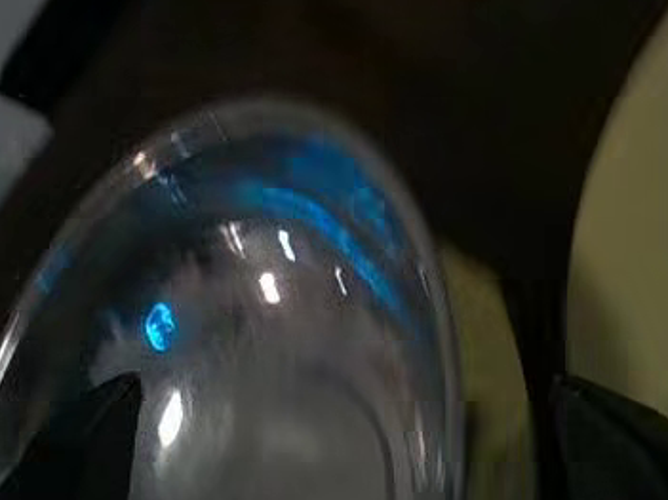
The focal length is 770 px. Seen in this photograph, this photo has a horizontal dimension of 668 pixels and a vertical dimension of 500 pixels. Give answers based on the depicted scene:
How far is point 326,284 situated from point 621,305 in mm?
60

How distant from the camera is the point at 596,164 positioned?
16.7 centimetres

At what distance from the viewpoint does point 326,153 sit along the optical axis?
0.155 m

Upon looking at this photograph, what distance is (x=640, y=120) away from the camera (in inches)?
6.49

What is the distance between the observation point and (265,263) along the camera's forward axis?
185 millimetres

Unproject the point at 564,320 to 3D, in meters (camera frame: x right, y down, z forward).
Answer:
(0.046, 0.014, 0.159)

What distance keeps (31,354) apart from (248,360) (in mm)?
66

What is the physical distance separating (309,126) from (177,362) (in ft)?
0.256

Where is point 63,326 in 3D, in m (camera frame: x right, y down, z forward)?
(-0.076, 0.021, 0.208)

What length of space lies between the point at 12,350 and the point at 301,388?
0.289ft

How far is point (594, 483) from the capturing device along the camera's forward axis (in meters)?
0.098

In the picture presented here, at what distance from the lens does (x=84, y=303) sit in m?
0.208

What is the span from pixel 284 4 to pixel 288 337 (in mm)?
155

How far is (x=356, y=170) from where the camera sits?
0.147 meters

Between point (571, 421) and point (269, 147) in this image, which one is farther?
point (269, 147)

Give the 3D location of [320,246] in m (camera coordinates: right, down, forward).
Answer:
(-0.003, -0.001, 0.172)

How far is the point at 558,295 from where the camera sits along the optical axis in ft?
0.536

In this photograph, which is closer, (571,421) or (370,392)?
(571,421)

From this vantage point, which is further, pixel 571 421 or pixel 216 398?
pixel 216 398

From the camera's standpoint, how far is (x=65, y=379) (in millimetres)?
202

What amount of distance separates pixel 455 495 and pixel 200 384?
10.4 centimetres
